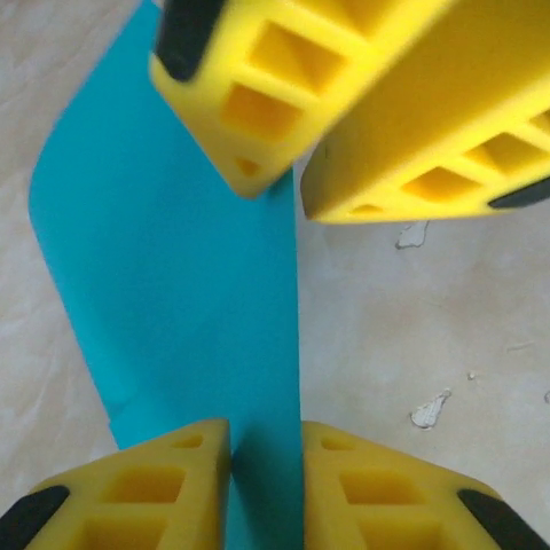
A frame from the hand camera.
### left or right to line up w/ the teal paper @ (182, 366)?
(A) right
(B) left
B

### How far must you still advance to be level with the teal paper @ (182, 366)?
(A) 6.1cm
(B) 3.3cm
B

